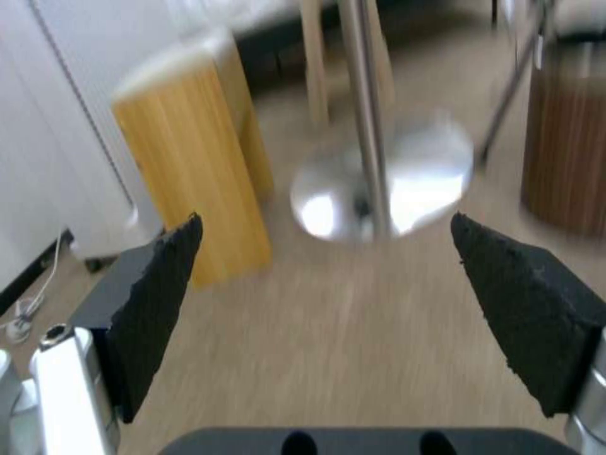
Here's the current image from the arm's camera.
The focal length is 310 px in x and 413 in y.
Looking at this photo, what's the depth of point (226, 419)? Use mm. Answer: 546 mm.
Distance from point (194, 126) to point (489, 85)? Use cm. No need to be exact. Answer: 110 cm.
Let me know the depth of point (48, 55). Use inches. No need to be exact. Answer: 29 in.
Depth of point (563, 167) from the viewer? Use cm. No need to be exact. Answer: 54 cm.
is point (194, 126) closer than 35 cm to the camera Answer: Nope.
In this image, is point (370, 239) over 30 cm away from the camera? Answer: Yep.
